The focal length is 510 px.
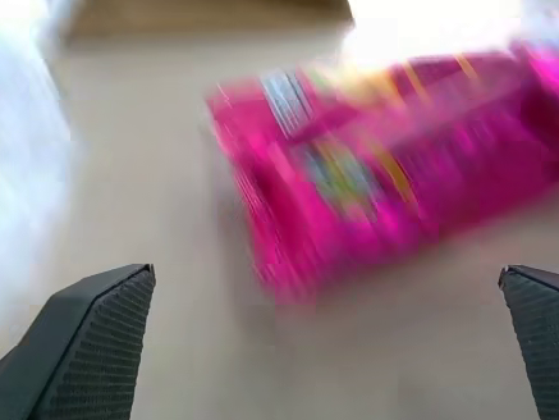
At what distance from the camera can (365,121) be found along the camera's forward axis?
6.96 inches

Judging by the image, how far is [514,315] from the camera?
0.325 feet

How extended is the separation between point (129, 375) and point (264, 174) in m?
0.09

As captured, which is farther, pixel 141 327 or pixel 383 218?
pixel 383 218

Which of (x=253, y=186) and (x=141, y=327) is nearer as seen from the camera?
(x=141, y=327)

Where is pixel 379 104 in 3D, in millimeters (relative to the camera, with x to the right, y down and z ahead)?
(35, -37, 183)

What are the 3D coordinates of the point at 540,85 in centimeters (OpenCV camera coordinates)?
(8.8, -4.2, 17.3)

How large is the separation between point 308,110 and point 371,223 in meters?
0.06

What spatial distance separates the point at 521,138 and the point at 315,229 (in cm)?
8.3

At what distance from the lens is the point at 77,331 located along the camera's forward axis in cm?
6.6

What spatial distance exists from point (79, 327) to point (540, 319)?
76 millimetres

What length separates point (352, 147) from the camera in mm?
166

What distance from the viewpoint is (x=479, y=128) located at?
16.9 centimetres

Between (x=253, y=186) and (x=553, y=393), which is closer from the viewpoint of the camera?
(x=553, y=393)

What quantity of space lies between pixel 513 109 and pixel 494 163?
0.064 feet

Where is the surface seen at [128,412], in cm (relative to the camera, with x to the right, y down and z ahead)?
(-2.6, 3.6, 8.6)

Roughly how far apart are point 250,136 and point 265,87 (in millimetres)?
34

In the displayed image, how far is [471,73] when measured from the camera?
184 mm

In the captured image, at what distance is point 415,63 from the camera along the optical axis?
0.20m

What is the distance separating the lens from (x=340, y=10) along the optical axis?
370 millimetres

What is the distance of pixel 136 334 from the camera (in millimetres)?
90
